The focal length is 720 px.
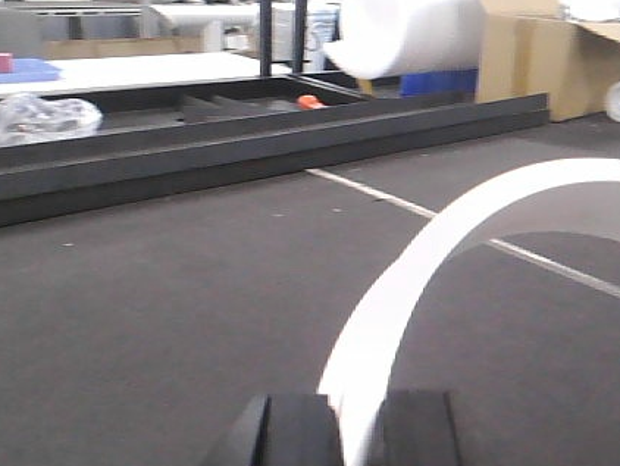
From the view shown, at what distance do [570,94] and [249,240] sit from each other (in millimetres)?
1153

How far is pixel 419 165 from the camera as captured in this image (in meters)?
1.456

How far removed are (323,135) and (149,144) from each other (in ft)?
1.252

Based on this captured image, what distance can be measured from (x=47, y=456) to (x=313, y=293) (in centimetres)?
37.9

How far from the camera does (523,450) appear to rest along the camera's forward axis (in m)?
0.624

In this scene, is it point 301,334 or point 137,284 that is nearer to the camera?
point 301,334

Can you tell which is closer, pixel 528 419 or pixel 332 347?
pixel 528 419

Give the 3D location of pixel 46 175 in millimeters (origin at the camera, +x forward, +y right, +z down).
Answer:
(1069, -378, -82)

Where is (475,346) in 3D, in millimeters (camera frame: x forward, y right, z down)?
(789, 180, 124)

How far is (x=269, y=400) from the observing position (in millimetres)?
112

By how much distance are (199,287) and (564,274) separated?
482 mm

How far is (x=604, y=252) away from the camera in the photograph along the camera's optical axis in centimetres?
103.3

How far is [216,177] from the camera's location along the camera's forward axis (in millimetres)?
1296

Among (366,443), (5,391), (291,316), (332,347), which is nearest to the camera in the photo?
(366,443)

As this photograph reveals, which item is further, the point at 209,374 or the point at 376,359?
the point at 209,374

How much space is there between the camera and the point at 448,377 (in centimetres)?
73.0

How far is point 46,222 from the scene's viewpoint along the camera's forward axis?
112.0 centimetres

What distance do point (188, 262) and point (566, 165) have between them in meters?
0.826

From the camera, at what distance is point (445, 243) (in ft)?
0.574

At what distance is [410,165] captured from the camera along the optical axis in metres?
1.454

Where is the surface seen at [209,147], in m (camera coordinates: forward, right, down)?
(1.263, -0.173, -0.147)

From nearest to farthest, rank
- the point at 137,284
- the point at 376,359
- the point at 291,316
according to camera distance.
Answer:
the point at 376,359, the point at 291,316, the point at 137,284

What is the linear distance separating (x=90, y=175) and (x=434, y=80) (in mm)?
1257
